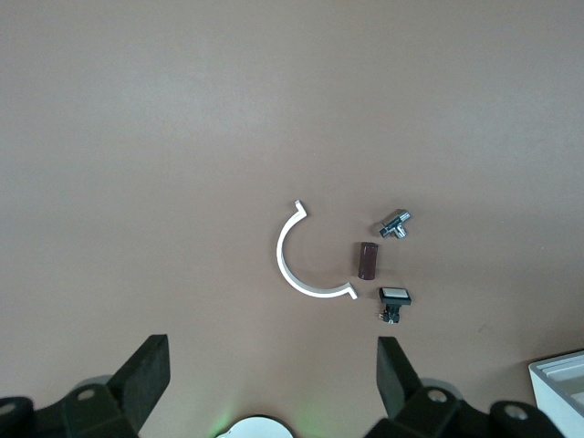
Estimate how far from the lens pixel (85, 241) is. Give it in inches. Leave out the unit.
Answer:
25.5
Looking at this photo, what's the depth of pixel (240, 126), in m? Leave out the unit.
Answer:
0.592
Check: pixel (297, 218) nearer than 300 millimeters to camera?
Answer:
no
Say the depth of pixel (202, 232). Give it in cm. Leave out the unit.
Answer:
63.3
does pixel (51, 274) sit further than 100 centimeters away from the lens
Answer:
no
